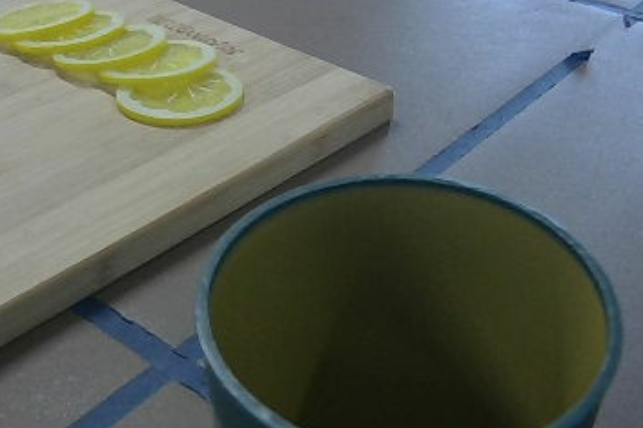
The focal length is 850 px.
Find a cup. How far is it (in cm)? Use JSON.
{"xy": [410, 336], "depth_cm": 21.7}
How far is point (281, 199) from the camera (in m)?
0.189
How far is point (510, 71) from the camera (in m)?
0.467
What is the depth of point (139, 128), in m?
0.375
